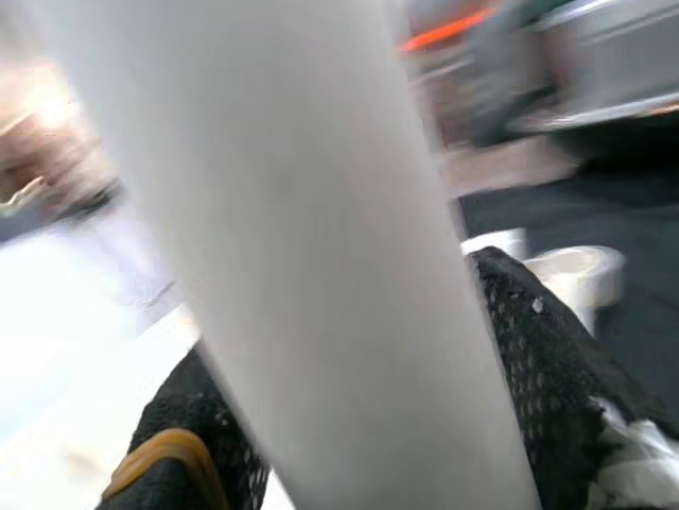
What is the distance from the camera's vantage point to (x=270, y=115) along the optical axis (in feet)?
0.173

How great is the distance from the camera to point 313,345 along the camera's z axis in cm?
5.4

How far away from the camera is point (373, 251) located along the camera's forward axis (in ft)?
0.184

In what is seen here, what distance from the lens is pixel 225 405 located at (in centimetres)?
6.2

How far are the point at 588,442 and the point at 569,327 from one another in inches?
0.63

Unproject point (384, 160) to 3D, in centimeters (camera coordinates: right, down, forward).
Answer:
(0.6, -1.2, 5.8)

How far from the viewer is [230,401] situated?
0.201ft

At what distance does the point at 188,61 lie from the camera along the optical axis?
0.052 meters

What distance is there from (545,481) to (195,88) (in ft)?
0.234

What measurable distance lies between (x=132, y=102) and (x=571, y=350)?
0.069 m

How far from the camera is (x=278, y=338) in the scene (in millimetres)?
55

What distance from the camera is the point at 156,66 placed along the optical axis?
0.175ft

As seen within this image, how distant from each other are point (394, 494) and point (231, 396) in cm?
2.6

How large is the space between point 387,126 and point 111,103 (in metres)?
0.037

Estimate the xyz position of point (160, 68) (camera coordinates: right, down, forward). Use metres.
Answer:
(-0.022, -0.023, 0.053)

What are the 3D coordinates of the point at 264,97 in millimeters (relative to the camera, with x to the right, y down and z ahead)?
(-9, -19, 52)

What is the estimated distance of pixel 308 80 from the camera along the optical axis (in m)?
0.054
